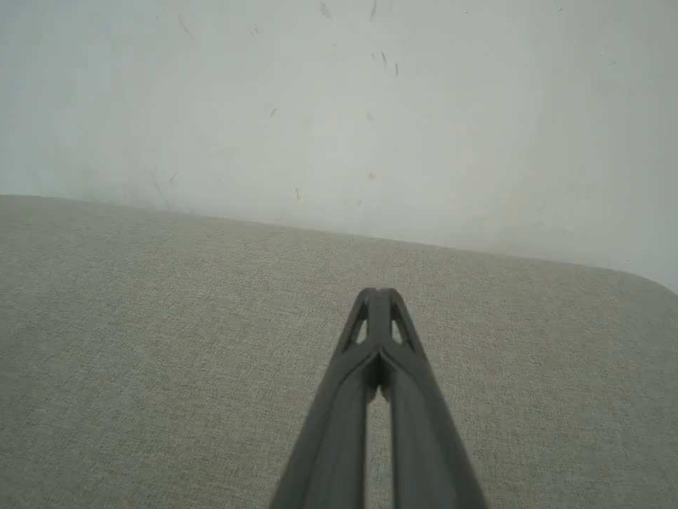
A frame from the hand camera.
Out of the surface at (6, 100) and the surface at (469, 108), closest to the camera is the surface at (469, 108).
Out of the surface at (150, 457) and the surface at (382, 133), closest to the camera is the surface at (150, 457).
Out of the surface at (39, 92) and the surface at (174, 464), closest to the camera is the surface at (174, 464).
In camera coordinates, the surface at (597, 25) has a depth of 36.9 centimeters.
The straight-line distance between the surface at (6, 100) and the surface at (469, 108) is 78.1 centimeters.
Taking depth into account, the surface at (174, 464) and the surface at (39, 92) are 68.9 centimeters apart.
In the real scene, the surface at (597, 25) and the surface at (382, 133) are separated by 29.5 centimeters, point to point.
